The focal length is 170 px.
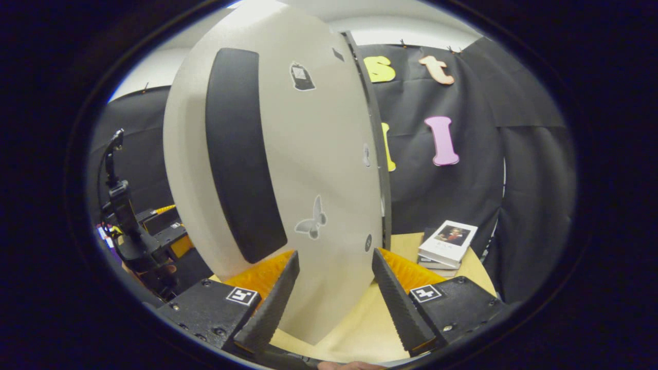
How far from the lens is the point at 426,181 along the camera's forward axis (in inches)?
30.89

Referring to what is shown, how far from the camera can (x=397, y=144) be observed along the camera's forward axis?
2.647 feet

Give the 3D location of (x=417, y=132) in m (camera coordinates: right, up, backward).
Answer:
(0.465, 0.349, -0.762)

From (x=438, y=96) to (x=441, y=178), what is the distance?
54.7 centimetres

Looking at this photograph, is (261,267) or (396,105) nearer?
(261,267)

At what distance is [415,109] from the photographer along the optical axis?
73.6 centimetres

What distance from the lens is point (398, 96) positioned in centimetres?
75.0

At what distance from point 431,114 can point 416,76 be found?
1.013 ft

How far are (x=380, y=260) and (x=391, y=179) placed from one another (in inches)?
30.47

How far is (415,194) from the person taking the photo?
811 millimetres

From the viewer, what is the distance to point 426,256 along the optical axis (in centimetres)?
46.0

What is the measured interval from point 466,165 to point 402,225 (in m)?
0.550

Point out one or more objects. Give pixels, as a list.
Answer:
- cabinet door (329, 154)
- butterfly sticker (311, 224)
- long dark handle (241, 159)

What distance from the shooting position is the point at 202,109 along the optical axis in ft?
0.232

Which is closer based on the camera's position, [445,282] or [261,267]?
[445,282]

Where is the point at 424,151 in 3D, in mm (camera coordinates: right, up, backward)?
(499, 230, -767)

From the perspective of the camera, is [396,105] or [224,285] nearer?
[224,285]

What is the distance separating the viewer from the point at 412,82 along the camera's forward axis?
2.285 ft
